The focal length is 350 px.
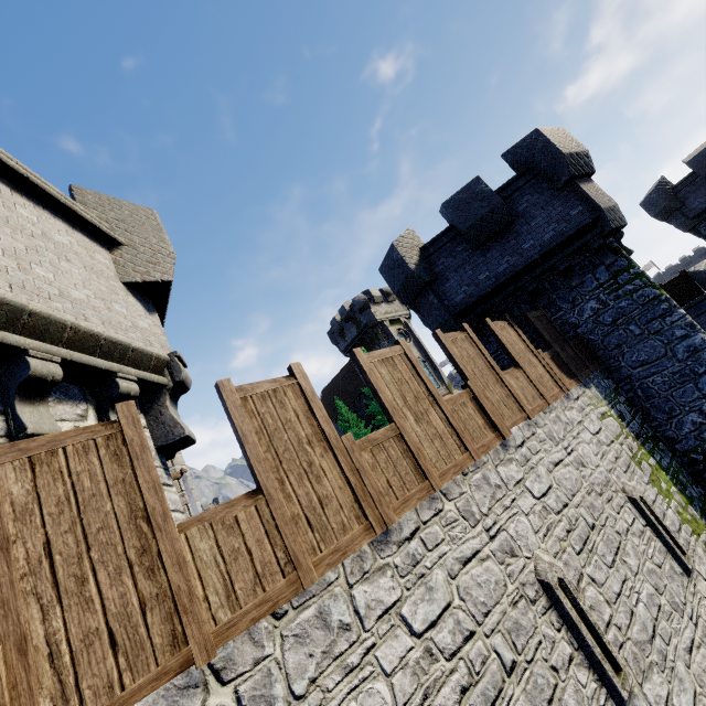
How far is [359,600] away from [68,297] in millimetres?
4675

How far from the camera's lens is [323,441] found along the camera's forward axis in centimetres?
413

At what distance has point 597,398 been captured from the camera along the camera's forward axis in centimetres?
848

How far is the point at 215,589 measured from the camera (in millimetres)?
2879

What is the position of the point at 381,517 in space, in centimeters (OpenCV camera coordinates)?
(31, 182, 391)

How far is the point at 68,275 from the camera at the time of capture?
4441 mm

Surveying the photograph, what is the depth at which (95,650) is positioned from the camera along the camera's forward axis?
238 cm

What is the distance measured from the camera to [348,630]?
10.5 ft

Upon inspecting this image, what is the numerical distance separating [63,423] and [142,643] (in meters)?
2.46

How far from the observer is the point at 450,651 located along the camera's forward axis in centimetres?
354

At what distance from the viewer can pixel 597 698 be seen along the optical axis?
4039mm

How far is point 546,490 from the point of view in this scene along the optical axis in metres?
5.66

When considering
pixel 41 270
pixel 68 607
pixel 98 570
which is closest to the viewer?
pixel 68 607

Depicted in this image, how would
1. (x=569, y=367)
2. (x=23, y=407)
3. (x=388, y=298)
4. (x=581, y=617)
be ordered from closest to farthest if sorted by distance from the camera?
(x=23, y=407), (x=581, y=617), (x=569, y=367), (x=388, y=298)

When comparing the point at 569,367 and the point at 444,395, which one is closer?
the point at 569,367

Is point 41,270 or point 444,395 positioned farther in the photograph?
point 444,395

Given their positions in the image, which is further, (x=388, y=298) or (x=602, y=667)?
(x=388, y=298)

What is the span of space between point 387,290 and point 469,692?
38888mm

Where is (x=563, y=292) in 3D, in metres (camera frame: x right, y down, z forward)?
(6.18, -1.77, 10.38)

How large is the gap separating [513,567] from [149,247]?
738cm

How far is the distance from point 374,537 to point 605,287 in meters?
10.0

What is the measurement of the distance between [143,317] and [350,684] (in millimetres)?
5370

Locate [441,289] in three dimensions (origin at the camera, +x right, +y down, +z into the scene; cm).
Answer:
(285, -204, 1133)
